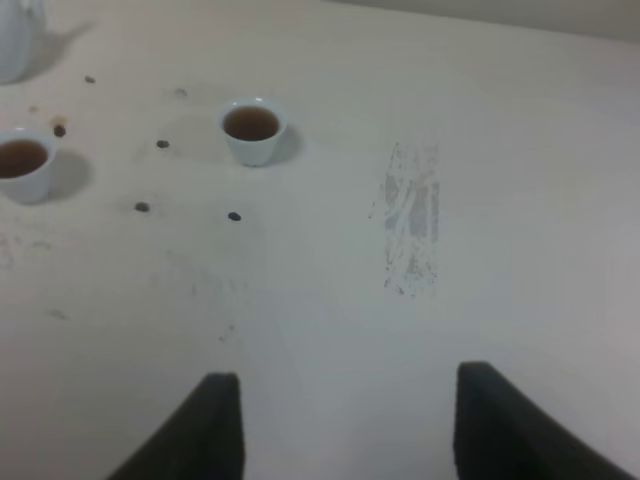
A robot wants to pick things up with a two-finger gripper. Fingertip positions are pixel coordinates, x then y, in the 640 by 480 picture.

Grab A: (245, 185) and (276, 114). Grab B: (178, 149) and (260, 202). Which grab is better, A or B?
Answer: A

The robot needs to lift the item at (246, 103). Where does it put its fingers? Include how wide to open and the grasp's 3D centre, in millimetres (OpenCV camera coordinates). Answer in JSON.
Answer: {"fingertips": [[205, 149], [302, 145]], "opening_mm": 78, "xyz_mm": [-51, -78, 487]}

